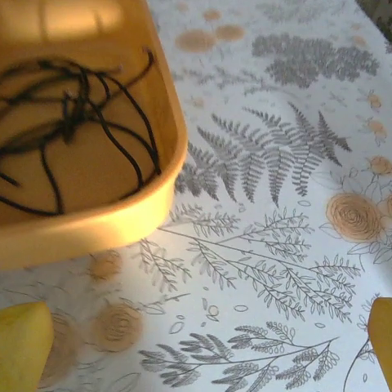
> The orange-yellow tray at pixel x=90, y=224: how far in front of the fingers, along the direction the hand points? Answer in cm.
7 cm
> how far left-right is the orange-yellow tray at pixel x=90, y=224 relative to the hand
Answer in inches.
left 2 in
